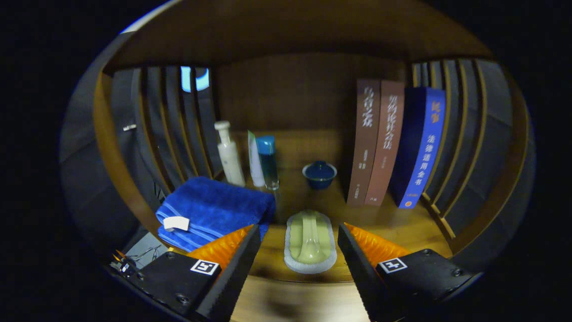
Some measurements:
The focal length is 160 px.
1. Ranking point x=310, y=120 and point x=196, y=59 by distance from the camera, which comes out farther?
Between point x=310, y=120 and point x=196, y=59, the more distant from the lens is point x=310, y=120.
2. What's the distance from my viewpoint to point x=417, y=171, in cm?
Relative to the camera, point x=417, y=171 sits at a depth of 21.6 centimetres.
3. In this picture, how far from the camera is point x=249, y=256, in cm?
From the lens, point x=249, y=256 is about 10.3 centimetres away.
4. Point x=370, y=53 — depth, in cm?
The distance from the camera to point x=370, y=53 is 26.7 centimetres.
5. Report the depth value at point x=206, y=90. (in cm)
In camera coordinates, point x=206, y=90 has a depth of 37.4 centimetres.
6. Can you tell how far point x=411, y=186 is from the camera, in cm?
Point x=411, y=186 appears at a camera distance of 23.3 centimetres.
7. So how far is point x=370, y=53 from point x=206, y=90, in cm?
Point x=370, y=53 and point x=206, y=90 sit about 43.2 centimetres from each other.
